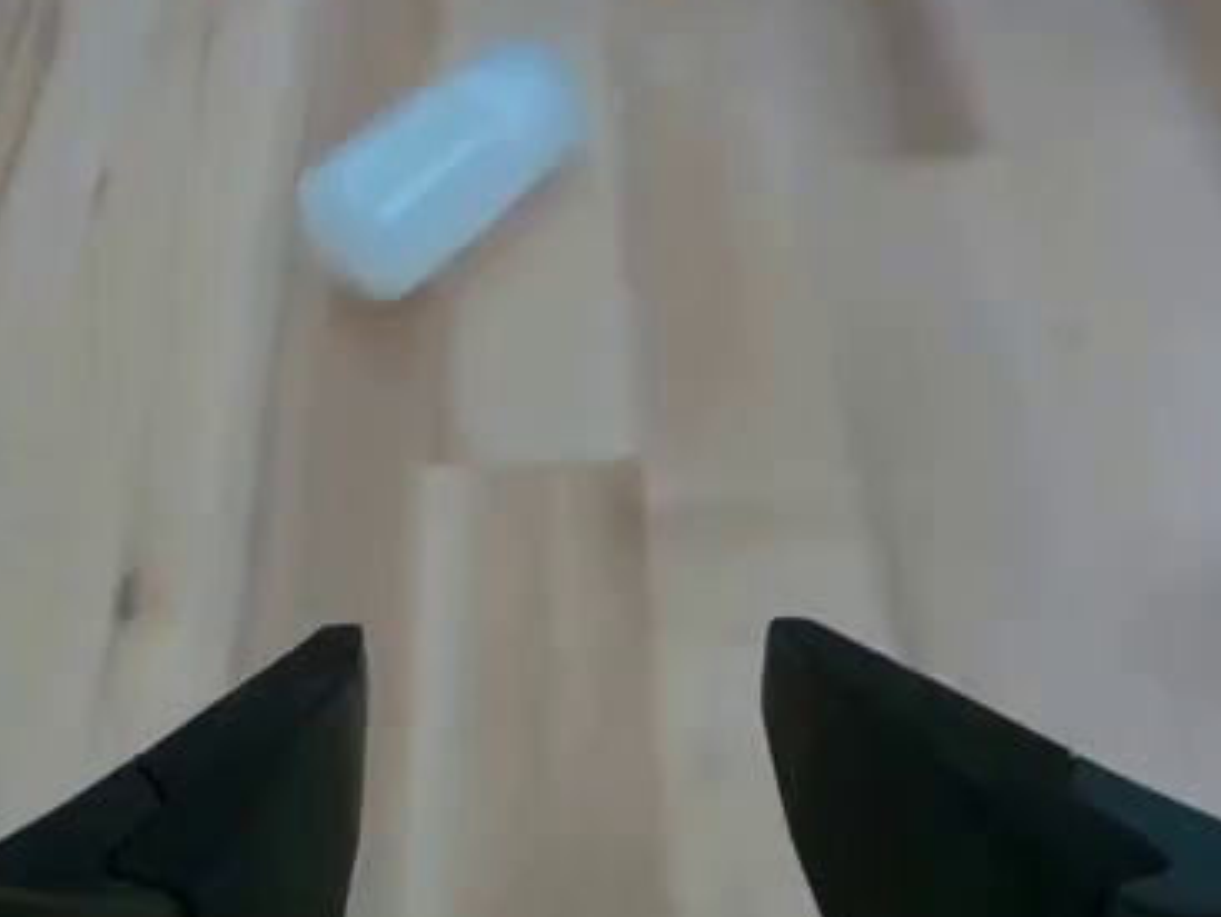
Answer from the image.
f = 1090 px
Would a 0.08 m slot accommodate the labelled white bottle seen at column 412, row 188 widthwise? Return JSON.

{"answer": true}

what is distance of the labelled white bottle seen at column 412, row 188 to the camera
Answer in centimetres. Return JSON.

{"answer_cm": 22.8}

